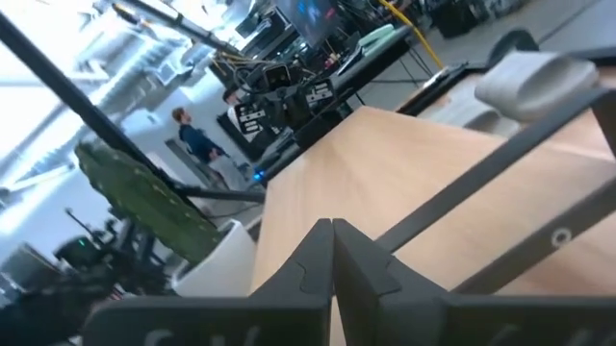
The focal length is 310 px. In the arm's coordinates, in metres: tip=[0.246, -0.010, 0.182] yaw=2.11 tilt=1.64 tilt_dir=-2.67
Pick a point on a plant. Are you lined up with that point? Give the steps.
Plant: at (144, 196)
Going straight down, the gripper lands at: (420, 318)
Error right in the picture ≈ -0.239 m
Error up in the picture ≈ 0.318 m
Picture right, in the arm's axes = (cos(yaw), sin(yaw)) = (cos(2.11), sin(2.11)) = (-0.513, 0.858)
Picture up, in the arm's axes = (-sin(yaw), cos(yaw)) = (-0.858, -0.513)
Move = error right × picture right + error up × picture up = -0.239 × (-0.513, 0.858) + 0.318 × (-0.858, -0.513) = (-0.150, -0.368) m
Goal = tip + move = (0.246, -0.010) + (-0.150, -0.368) = (0.096, -0.378) m
Distance to move = √((-0.150)² + (-0.368)²) = 0.397 m
Lined up (within 0.02 m)? 0.397 ≥ 0.02, so no
